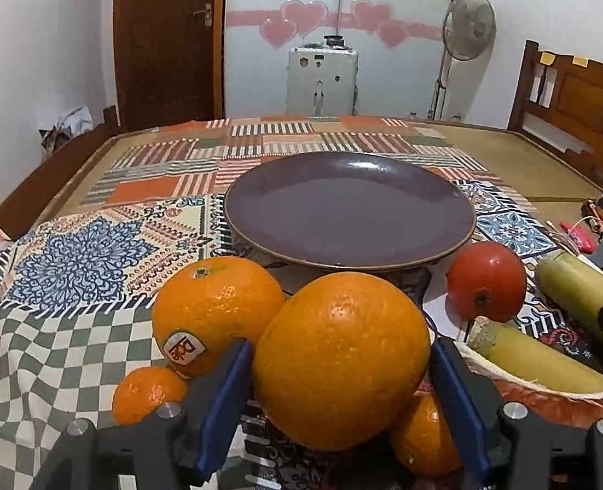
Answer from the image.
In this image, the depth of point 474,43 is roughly 56 inches.
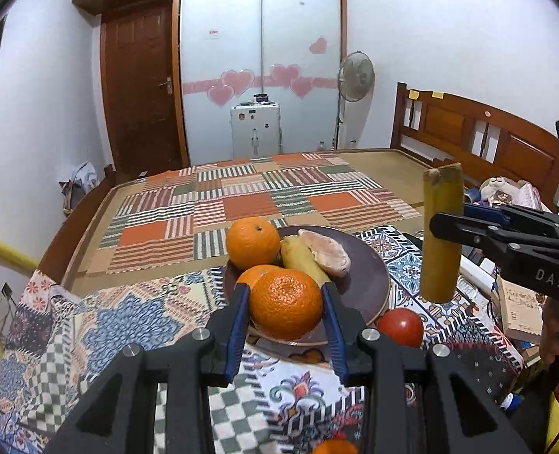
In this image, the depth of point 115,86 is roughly 69 inches.
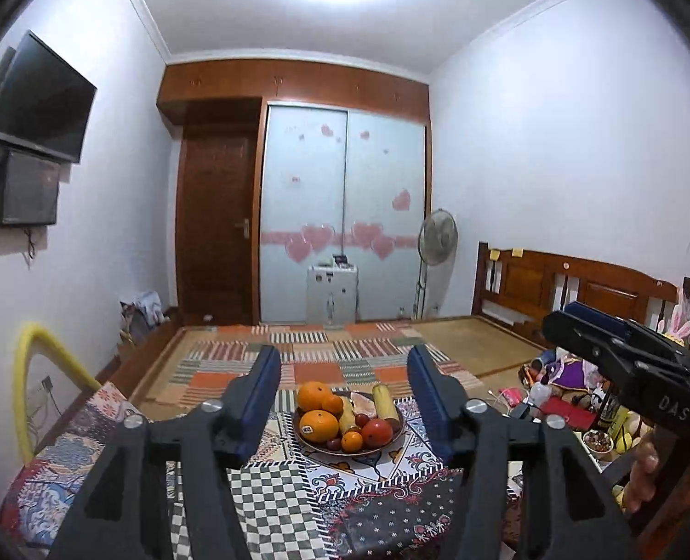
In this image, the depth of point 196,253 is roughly 104 inches.
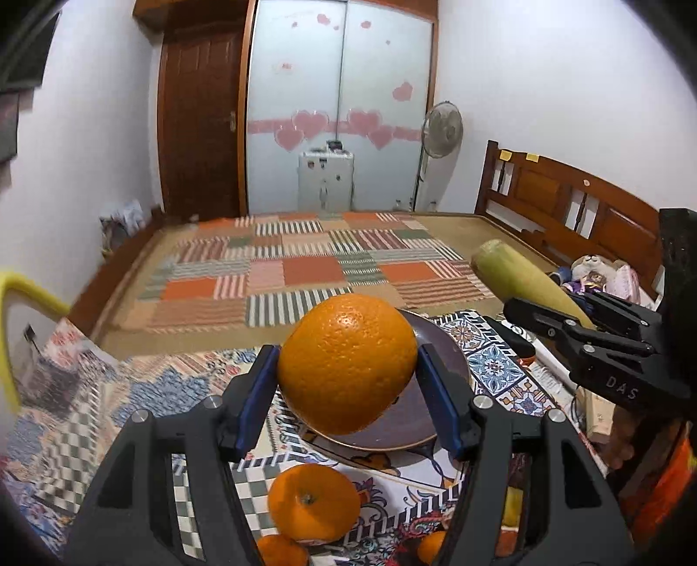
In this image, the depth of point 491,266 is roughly 6 inches.
